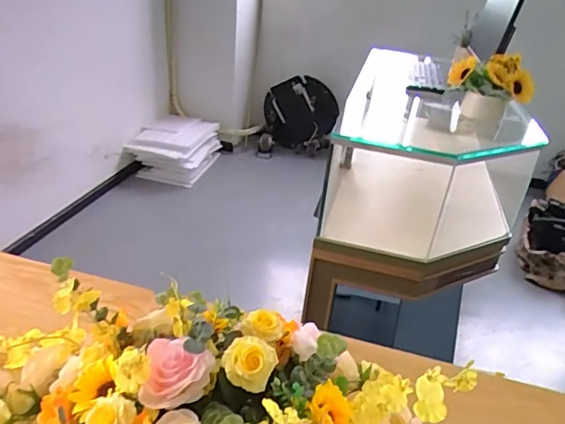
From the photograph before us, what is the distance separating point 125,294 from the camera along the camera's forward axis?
39.55 inches

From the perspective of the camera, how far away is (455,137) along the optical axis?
227.8 centimetres

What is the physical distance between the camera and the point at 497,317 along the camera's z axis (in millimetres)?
2196

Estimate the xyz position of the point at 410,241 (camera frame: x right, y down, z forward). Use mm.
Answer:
(464, 107, 1743)

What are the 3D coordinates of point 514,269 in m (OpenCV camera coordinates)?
(1.240, 0.306, 2.573)

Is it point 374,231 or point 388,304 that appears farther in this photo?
point 388,304

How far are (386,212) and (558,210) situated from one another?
1.461 meters

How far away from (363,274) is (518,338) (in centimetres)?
115.8

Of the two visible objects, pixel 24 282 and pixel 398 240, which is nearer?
pixel 24 282

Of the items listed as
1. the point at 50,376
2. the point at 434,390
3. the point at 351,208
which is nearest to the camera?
the point at 434,390

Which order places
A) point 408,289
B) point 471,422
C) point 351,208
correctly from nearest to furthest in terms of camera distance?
point 471,422
point 408,289
point 351,208

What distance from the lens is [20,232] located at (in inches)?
89.73

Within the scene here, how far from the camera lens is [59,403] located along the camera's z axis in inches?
22.55

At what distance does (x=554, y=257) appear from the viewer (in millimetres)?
2398

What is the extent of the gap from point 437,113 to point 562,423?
5.523ft

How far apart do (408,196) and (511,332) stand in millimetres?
946

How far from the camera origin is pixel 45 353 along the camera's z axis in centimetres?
69.4

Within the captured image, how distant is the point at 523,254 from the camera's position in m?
2.516

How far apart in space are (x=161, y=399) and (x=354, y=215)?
1.143 m

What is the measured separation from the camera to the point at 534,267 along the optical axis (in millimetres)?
2472

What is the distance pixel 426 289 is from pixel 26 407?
3.335ft

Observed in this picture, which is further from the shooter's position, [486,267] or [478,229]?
[478,229]

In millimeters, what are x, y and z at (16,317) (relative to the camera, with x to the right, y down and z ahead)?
(-495, 197, 898)
